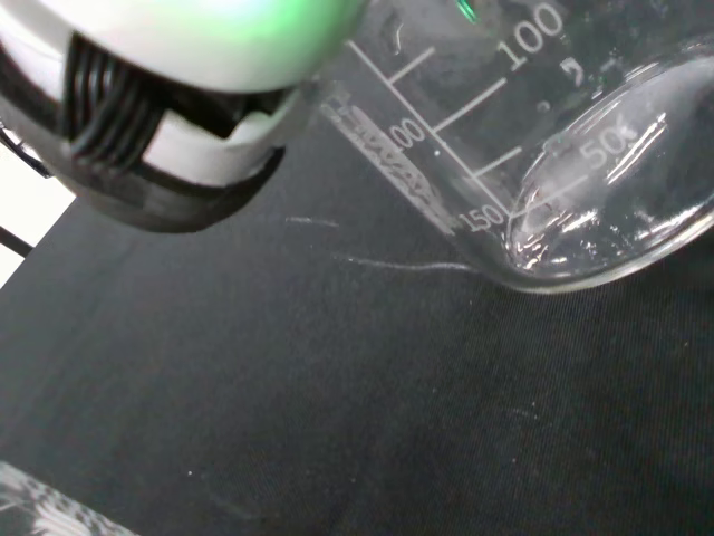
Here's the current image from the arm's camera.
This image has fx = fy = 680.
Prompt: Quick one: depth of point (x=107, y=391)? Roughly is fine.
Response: About 29 cm

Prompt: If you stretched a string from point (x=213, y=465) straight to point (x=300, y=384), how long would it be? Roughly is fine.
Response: About 4 cm

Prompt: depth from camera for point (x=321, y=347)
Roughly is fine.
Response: About 21 cm

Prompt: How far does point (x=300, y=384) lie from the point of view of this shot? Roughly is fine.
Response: About 20 cm

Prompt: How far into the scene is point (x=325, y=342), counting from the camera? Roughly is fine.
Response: About 21 cm

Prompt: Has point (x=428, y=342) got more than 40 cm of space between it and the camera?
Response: No

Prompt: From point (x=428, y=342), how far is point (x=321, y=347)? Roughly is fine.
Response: About 4 cm

